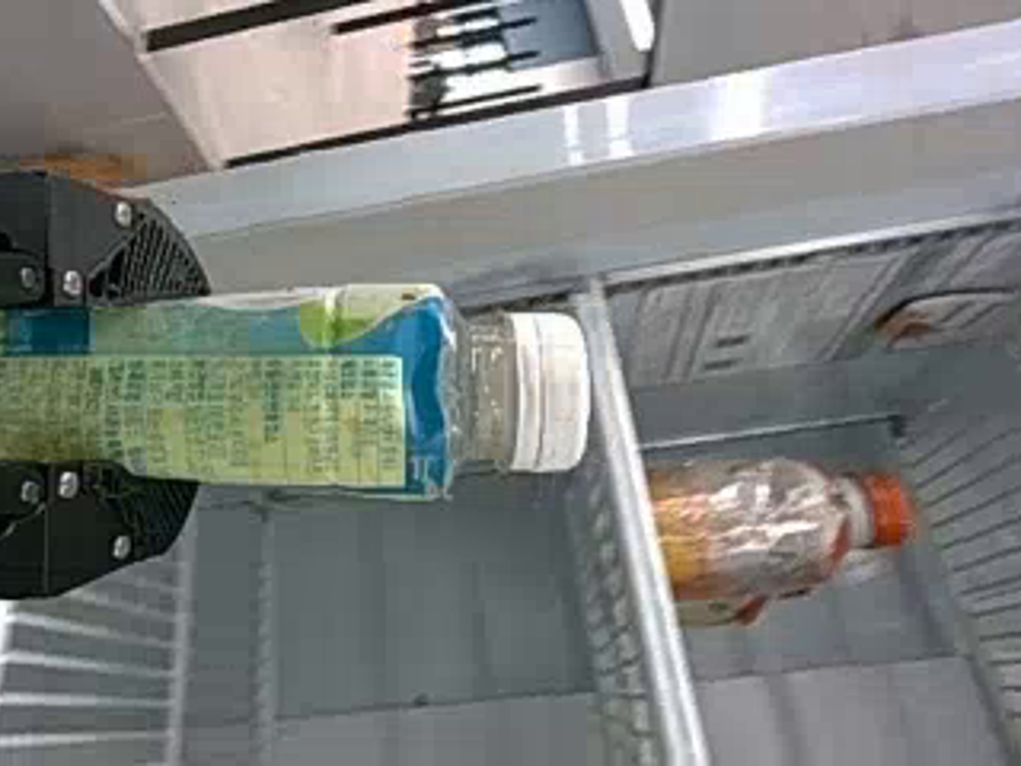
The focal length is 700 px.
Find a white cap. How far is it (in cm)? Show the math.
Pixel: (547, 339)
Edge pixels: (548, 314), (548, 470)
Apparent span = 470 - 314 = 156 px
Actual span: about 3.3 cm
Distance = focal length * actual span / apparent span = 700 * 3.3 / 156 = 14.8 cm
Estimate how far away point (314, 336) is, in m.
0.149
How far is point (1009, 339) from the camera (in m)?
0.443
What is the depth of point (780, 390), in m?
0.524
